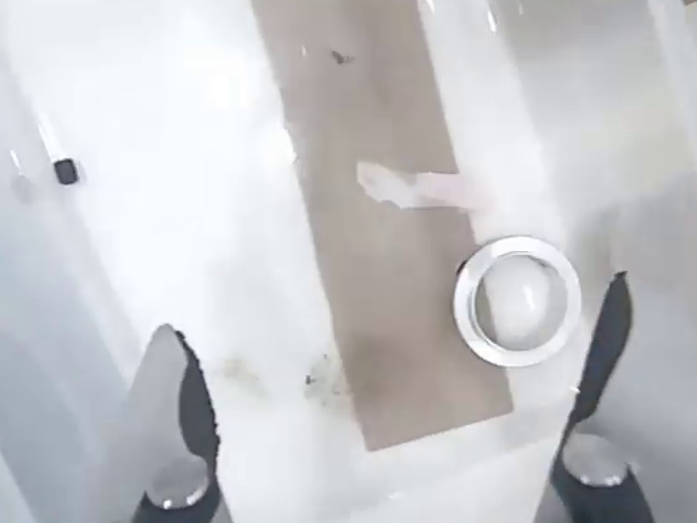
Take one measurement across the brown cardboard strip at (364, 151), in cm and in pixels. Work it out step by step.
Real size ≈ 6.0 cm
Endpoints: (294, 169), (449, 131)
Apparent size = √((449 - 294)² + (169 - 131)²) = 160 px
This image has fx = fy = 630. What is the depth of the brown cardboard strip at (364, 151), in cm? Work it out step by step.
Depth = focal length · real size / apparent size = 630 · 6.0 / 160 = 23.6 cm
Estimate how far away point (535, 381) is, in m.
0.252
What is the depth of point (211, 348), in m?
0.240
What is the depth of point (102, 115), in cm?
22.3
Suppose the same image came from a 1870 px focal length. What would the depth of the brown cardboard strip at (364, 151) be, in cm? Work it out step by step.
Depth = focal length · real size / apparent size = 1870 · 6.0 / 160 = 70.1 cm
